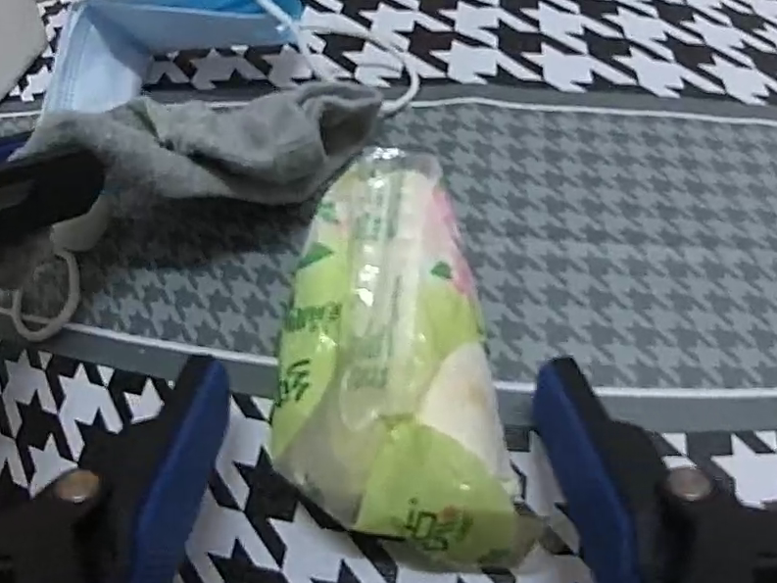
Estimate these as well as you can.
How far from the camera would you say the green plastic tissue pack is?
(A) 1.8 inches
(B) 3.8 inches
(B) 3.8 inches

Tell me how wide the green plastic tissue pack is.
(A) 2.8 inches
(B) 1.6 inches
(B) 1.6 inches

